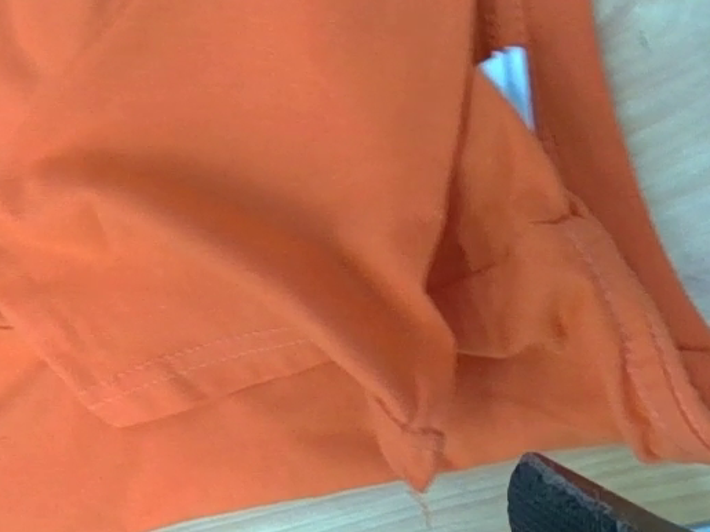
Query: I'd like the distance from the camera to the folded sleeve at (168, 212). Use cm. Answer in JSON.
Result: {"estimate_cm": 26.6}
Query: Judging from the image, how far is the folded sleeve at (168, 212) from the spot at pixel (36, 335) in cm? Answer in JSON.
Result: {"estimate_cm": 7.1}
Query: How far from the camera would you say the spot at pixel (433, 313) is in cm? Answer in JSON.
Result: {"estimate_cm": 25.0}
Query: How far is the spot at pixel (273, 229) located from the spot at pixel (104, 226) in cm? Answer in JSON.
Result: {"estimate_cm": 5.8}
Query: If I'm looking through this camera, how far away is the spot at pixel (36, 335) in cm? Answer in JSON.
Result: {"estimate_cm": 29.3}
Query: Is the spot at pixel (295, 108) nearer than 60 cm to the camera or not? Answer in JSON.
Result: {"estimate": true}
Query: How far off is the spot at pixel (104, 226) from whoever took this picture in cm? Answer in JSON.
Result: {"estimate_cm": 28.1}
